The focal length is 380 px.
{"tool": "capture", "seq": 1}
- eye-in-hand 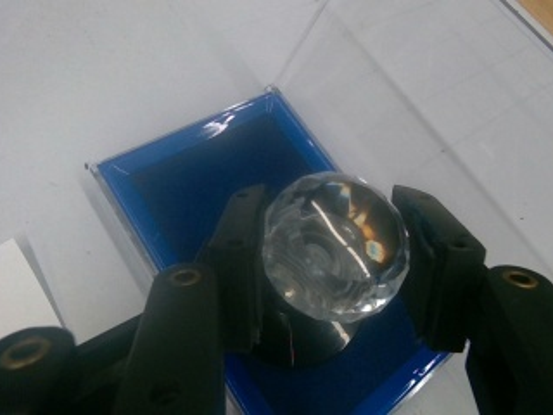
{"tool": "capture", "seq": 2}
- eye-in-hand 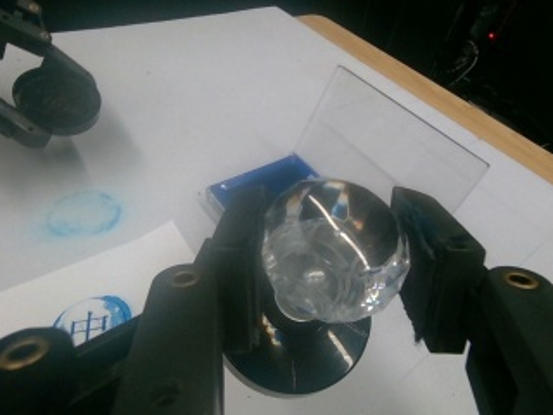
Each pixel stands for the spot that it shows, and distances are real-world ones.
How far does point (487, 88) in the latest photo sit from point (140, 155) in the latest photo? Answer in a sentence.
A straight line from point (140, 155) in the latest photo to point (487, 88) in the latest photo would be 194.5 centimeters long.
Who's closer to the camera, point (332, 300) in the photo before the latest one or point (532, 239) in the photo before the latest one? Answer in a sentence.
Checking point (332, 300) in the photo before the latest one against point (532, 239) in the photo before the latest one, the one with less depth is point (332, 300) in the photo before the latest one.
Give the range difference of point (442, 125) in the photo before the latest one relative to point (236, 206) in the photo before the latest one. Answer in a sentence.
How much farther point (442, 125) in the photo before the latest one is than point (236, 206) in the photo before the latest one from the camera: 10.8 centimeters.
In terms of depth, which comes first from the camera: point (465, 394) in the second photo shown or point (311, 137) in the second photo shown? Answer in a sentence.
Between point (465, 394) in the second photo shown and point (311, 137) in the second photo shown, the lens is nearest to point (465, 394) in the second photo shown.
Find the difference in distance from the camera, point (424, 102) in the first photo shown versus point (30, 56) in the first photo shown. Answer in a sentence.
Taking point (30, 56) in the first photo shown as the reference, point (424, 102) in the first photo shown is farther away by 3.3 centimeters.
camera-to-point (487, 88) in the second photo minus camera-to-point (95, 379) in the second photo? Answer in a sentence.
The front-to-back separation from point (95, 379) in the second photo back to point (487, 88) in the second photo is 172.7 centimeters.
